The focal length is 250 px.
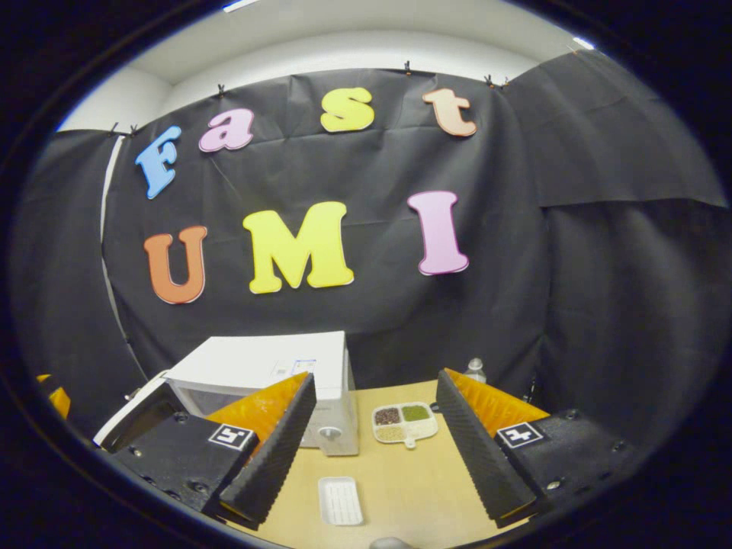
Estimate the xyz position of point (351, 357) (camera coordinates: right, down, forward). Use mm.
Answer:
(-51, 324, 791)

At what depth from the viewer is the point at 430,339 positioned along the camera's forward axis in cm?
79.1

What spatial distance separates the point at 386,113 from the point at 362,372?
1077 millimetres

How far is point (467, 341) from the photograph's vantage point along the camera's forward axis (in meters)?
0.787

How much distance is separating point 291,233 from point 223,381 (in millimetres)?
552

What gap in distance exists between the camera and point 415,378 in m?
0.800

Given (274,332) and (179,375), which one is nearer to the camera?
(179,375)

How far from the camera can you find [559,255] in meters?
0.678

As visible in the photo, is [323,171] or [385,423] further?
[323,171]

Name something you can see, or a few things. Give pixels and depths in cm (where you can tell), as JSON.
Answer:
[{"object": "table", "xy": [410, 488]}, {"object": "small white tray", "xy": [340, 499]}, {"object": "microwave", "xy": [265, 366], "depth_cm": 45.0}]

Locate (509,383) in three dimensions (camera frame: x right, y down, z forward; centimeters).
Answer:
(59.1, 50.5, 78.1)

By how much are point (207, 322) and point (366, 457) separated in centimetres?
68.6

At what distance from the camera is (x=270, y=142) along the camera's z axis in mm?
708

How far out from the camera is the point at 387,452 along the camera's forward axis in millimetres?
419

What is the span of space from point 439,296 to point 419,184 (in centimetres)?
42.8

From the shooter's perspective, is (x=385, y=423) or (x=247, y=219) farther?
(x=247, y=219)

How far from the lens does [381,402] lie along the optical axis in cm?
63.9

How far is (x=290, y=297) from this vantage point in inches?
30.63
